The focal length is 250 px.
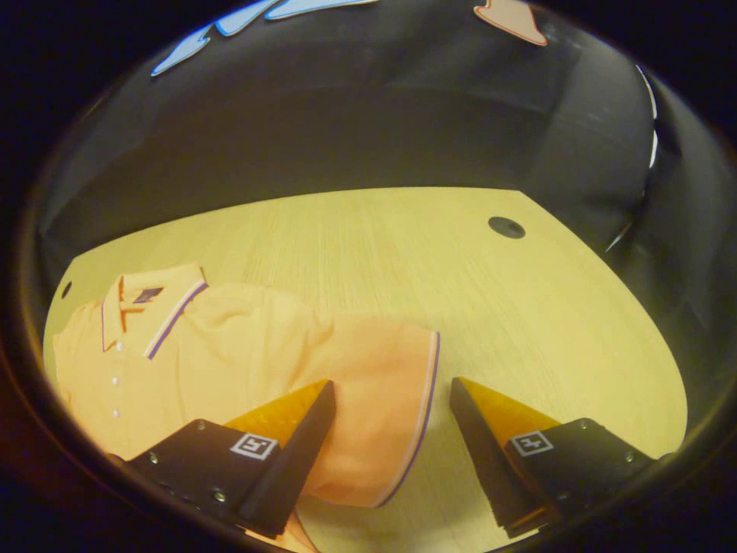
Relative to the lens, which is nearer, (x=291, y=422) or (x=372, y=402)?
(x=291, y=422)

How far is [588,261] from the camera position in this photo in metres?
0.211

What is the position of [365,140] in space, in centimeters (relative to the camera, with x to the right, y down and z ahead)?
(-0.9, -20.7, 28.5)

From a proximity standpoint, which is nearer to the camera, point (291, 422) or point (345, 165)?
point (291, 422)

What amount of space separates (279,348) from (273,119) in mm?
297

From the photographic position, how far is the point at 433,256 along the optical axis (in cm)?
22.0

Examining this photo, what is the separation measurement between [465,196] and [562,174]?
0.215 m

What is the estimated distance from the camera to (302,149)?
11.01 inches

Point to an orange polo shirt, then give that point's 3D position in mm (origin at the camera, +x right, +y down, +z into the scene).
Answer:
[229, 362], at (-97, 65, 139)

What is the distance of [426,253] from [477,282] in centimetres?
5.8

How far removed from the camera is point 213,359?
0.460 feet

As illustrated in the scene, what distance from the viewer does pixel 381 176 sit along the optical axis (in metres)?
0.335

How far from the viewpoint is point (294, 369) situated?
140 millimetres

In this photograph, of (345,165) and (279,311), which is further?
(345,165)

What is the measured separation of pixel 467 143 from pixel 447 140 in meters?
0.033

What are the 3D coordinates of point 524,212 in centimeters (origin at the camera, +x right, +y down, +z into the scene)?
(23.1, -11.2, 30.4)

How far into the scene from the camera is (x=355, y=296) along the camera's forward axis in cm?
18.4

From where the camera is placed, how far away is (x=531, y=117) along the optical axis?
247 mm
